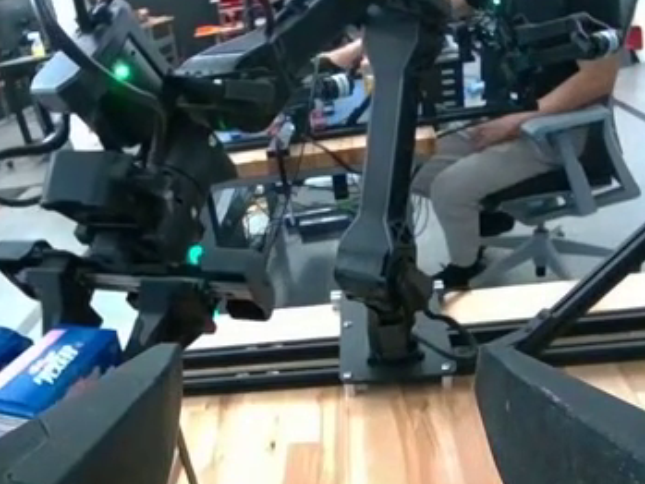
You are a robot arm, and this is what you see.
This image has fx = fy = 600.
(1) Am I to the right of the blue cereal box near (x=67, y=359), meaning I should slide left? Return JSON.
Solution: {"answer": true}
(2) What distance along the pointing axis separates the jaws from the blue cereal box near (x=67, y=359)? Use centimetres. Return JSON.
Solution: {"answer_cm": 18.4}
